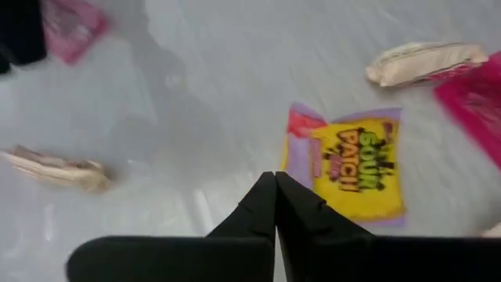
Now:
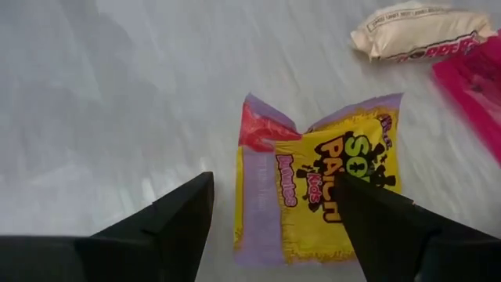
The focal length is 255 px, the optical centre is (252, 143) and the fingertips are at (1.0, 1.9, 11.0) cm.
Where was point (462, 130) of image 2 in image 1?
[461, 137]
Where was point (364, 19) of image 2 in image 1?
[377, 54]
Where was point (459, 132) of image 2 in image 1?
[458, 139]
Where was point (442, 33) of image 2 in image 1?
[438, 64]
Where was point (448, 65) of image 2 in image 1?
[447, 86]
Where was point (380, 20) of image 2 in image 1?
[386, 60]
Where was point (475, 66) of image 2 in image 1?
[471, 85]
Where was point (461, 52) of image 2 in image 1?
[458, 75]
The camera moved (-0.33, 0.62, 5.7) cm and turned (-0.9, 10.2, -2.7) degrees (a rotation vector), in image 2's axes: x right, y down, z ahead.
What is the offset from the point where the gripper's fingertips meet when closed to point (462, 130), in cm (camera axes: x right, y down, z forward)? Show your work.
Same point in image 1: (461, 137)
Lens distortion: small
Corrected for the turn = (461, 137) rotated by (0.9, -10.2, 2.7) degrees = (394, 142)
Parallax in x = 394 - 462 = -68 px
Pixels from centre = 394 - 252 = 142 px
Depth = (focal length × move right - pixels from centre × move ahead) / parallax = (255 × (-0.33) - 142 × 5.7) / (-68) = (-84.15 - 809.4) / (-68) = -893.55 / (-68) = 13.1 cm
Right of the camera ≈ 11.0 cm
Down from the camera ≈ -0.7 cm
Offset = (right, down, depth) - fingertips = (11.0, -0.7, 13.1) - (1.0, 1.9, 11.0) = (10.0, -2.6, 2.1) cm
Between the fingers? no
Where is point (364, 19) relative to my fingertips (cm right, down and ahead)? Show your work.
Same point in image 1: (377, 54)
Lens distortion: small
Corrected for the turn = (377, 54) rotated by (0.9, -10.2, 2.7) degrees = (329, 60)
Parallax in y = 60 - 19 = 41 px
Pixels from centre = 60 - 143 = -83 px
Depth = (focal length × move down - pixels from centre × move ahead) / parallax = (255 × 0.62 - (-83) × 5.7) / 41 = (158.1 - (-473.1)) / 41 = 631.2 / 41 = 15.4 cm
Right of the camera = (x - centre x) × depth / focal length = (364 - 252) × 15.4 / 255 = 6.8 cm
Down from the camera = (y - centre y) × depth / focal length = (19 - 143) × 15.4 / 255 = -7.5 cm
Offset = (right, down, depth) - fingertips = (6.8, -7.5, 15.4) - (1.0, 1.9, 11.0) = (5.8, -9.4, 4.4) cm
Between the fingers? no
